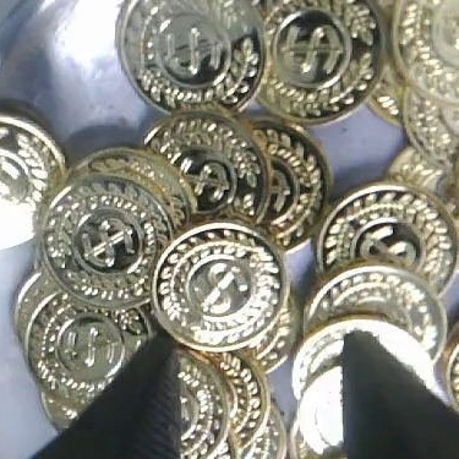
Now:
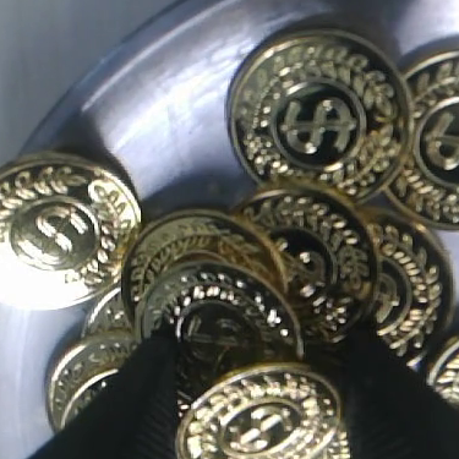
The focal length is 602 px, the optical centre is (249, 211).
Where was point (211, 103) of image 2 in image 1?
[103, 48]
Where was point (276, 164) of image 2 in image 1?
[168, 90]
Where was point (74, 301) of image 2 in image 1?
[23, 239]
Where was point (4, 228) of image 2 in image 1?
out of view
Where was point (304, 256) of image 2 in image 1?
[207, 168]
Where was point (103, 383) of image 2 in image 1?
[54, 302]
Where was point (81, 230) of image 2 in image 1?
[14, 176]
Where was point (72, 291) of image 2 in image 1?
[18, 229]
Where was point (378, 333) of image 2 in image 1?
[279, 220]
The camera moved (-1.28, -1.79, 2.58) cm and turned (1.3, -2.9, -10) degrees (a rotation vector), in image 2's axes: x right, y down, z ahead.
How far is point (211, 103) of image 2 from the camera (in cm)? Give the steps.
In image 1: (103, 48)
Lens distortion: small
Without the rotation = (103, 48) rotated by (-1.3, 2.9, 10) degrees = (164, 44)
Parallax in y = 44 − 103 = -59 px
Pixels from centre = 44 − 211 = -167 px
Depth = (focal length × move down − pixels from centre × move ahead) ÷ parallax = (602 × (-1.79) − (-167) × 2.58) ÷ (-59) = (-1077.58 − (-430.86)) ÷ (-59) = -646.72 ÷ (-59) = 11.0 cm
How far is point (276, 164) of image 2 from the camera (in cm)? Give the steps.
In image 1: (168, 90)
Lens distortion: small
Without the rotation = (168, 90) rotated by (-1.3, 2.9, 10) degrees = (220, 95)
Parallax in y = 95 − 164 = -69 px
Pixels from centre = 95 − 211 = -116 px
Depth = (focal length × move down − pixels from centre × move ahead) ÷ parallax = (602 × (-1.79) − (-116) × 2.58) ÷ (-69) = (-1077.58 − (-299.28)) ÷ (-69) = -778.3 ÷ (-69) = 11.3 cm
